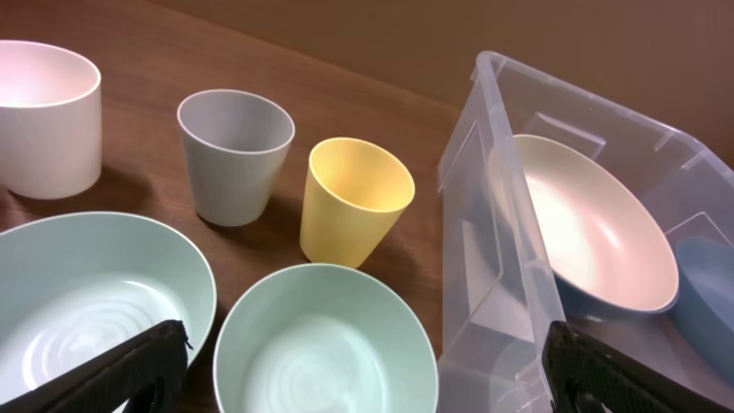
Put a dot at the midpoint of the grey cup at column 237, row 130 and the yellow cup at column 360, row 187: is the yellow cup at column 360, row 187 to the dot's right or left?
right

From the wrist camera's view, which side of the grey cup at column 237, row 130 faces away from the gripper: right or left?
left

